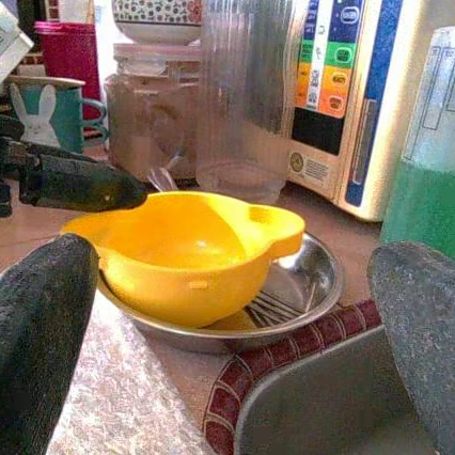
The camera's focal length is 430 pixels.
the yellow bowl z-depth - 297 millimeters
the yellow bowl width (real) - 120 millimeters
